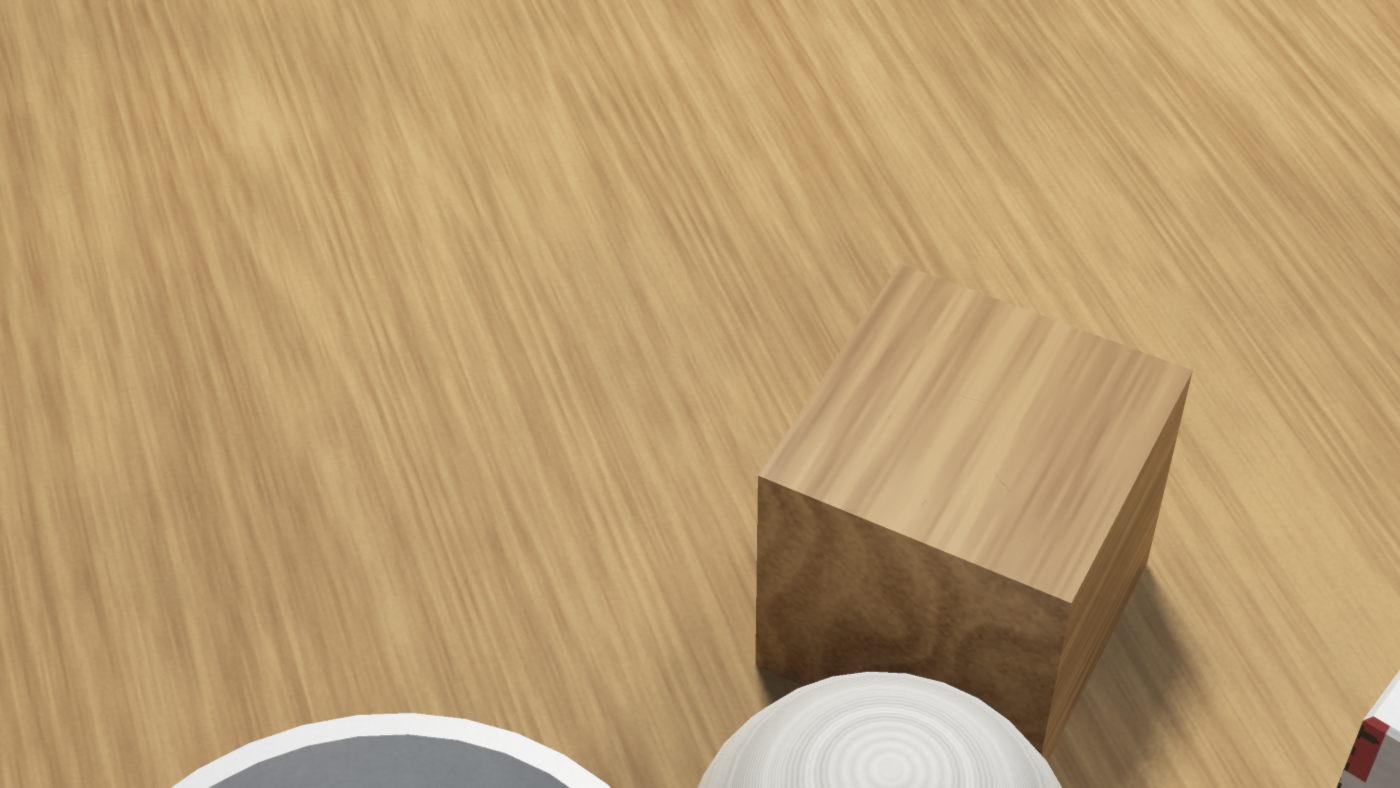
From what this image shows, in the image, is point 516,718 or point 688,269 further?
point 688,269

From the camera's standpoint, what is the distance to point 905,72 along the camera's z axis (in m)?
0.464

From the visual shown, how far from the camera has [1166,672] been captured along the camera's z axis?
36.4 cm

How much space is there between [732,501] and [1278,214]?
0.130 meters

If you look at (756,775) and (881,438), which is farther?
(881,438)

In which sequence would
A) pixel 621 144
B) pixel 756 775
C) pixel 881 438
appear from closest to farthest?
pixel 756 775, pixel 881 438, pixel 621 144

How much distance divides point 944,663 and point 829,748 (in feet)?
0.171

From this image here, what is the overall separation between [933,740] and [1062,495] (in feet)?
0.169

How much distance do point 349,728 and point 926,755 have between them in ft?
0.248

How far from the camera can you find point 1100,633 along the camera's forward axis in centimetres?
35.5

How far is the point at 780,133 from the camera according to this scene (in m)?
0.452

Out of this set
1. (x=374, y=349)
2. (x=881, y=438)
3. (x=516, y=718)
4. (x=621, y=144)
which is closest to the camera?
(x=881, y=438)

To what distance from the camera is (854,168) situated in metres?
0.445

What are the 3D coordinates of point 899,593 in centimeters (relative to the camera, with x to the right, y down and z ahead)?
(3.0, 3.0, 33.1)

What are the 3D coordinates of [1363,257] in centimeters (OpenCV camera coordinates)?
(12.9, -2.6, 42.6)

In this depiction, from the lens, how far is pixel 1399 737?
10.47 inches

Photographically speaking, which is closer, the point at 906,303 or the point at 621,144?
the point at 906,303

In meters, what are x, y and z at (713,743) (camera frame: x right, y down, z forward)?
(0.002, 0.057, 0.356)

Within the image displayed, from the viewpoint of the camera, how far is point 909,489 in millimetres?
326

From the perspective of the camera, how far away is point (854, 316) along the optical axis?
1.370ft

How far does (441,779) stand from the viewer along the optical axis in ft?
0.892

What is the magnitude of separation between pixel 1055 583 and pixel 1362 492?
0.100m
